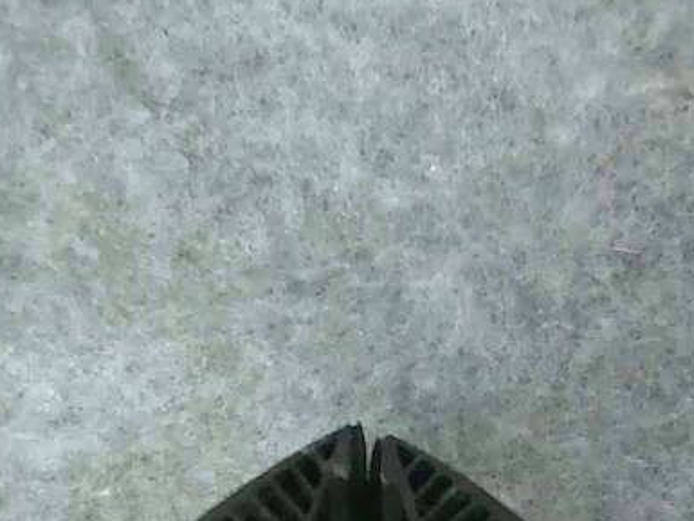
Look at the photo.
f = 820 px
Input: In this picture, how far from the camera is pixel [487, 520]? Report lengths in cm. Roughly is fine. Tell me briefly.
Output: Roughly 10 centimetres from the viewpoint.
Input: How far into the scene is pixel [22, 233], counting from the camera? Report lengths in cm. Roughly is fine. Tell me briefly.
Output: Close to 14 centimetres.
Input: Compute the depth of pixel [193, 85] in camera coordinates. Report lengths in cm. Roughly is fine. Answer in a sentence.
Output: I'd estimate 15 centimetres.
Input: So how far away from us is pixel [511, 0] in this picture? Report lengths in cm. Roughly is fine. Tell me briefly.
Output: About 14 centimetres from the camera.
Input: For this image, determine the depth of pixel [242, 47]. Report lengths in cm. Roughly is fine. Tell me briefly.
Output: 15 centimetres or so.
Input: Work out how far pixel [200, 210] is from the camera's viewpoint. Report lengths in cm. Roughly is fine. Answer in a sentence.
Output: Its depth is about 14 centimetres.
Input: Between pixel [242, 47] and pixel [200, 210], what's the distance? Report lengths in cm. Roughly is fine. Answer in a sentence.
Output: My estimate is 3 centimetres.
